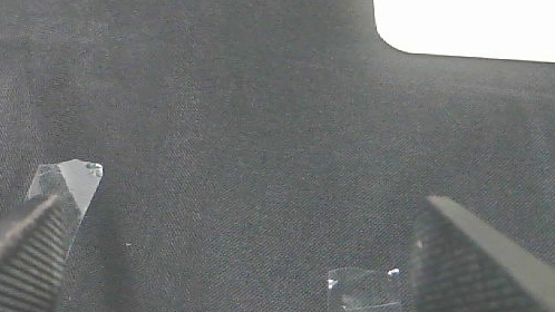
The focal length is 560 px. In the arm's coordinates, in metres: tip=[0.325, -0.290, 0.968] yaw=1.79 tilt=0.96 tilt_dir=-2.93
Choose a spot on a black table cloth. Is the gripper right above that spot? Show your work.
Black table cloth: at (216, 45)
Spot straight below the gripper: below the image
Gap right in the image ≈ -0.009 m
Gap up in the image ≈ 0.277 m
Image right, in the arm's axes = (cos(yaw), sin(yaw)) = (cos(1.79), sin(1.79)) = (-0.217, 0.976)
Image up, in the arm's axes = (-sin(yaw), cos(yaw)) = (-0.976, -0.217)
Move = gap right × image right + gap up × image up = -0.009 × (-0.217, 0.976) + 0.277 × (-0.976, -0.217) = (-0.268, -0.069) m
Goal = tip + move = (0.325, -0.290) + (-0.268, -0.069) = (0.057, -0.359) m
Distance to move = √((-0.268)² + (-0.069)²) = 0.277 m
Lined up (within 0.02 m)? 0.277 ≥ 0.02, so no
